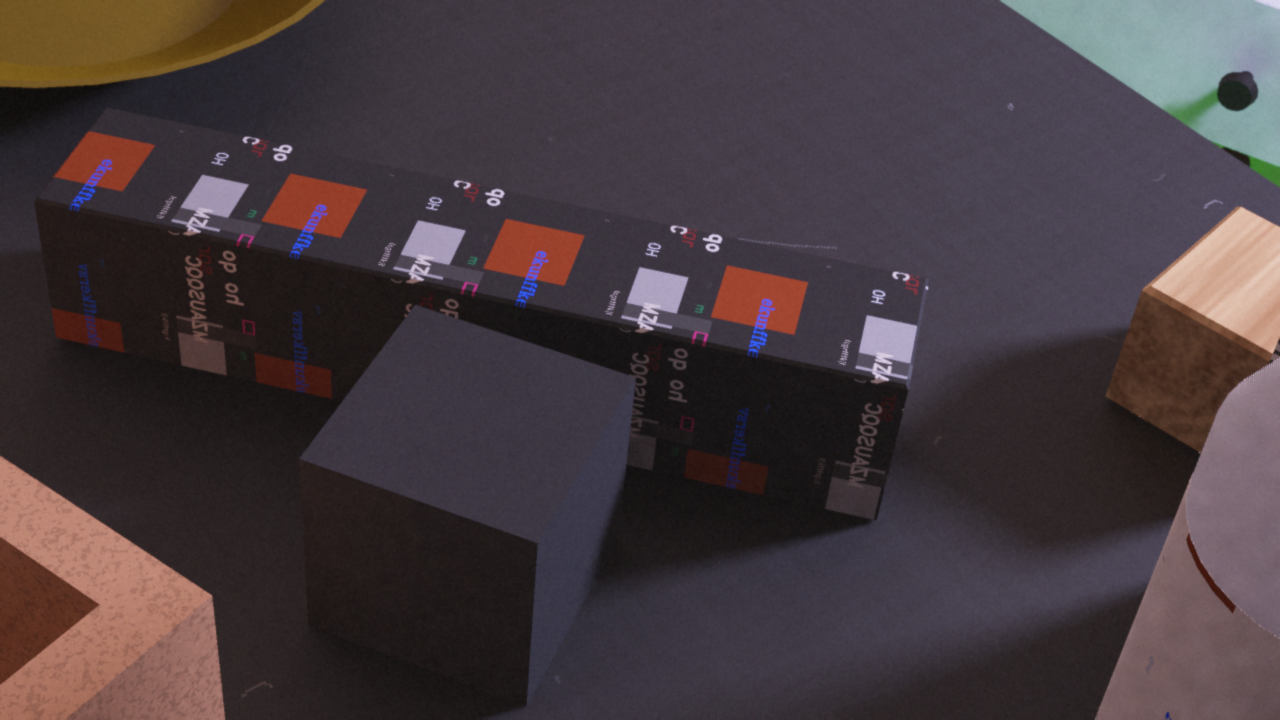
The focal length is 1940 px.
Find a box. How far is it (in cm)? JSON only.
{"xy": [579, 282], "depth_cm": 44.1}
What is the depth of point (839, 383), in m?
0.428
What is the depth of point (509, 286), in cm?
43.8
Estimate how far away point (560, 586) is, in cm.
40.2
